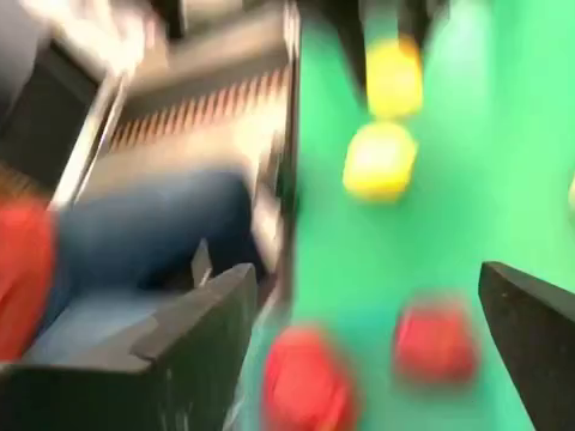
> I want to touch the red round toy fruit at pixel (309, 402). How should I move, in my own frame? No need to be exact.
left 3 centimetres, then down 16 centimetres, then forward 11 centimetres
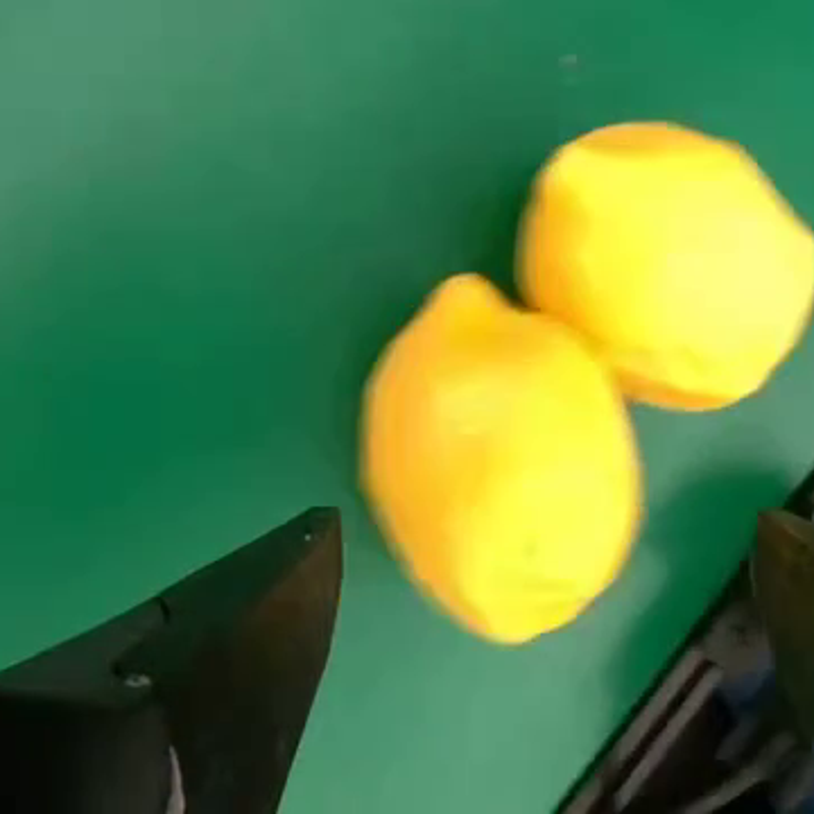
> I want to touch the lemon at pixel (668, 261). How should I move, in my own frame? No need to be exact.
right 3 centimetres, then up 4 centimetres, then forward 4 centimetres
